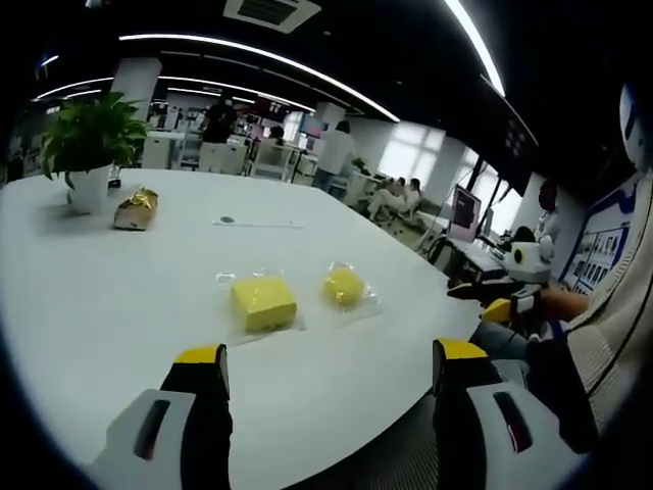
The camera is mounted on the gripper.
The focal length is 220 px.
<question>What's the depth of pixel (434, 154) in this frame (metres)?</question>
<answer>Approximately 4.475 m.</answer>
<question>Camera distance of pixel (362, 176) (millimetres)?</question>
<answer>Roughly 4331 mm from the viewpoint.</answer>
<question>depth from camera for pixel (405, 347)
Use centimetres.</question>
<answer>Around 35.4 cm.</answer>
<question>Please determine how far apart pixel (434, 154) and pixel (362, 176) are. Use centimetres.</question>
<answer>They're about 197.3 cm apart.</answer>
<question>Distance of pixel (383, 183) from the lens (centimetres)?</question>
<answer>It's 449.1 cm away.</answer>
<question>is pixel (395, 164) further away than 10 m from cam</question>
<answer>No.</answer>
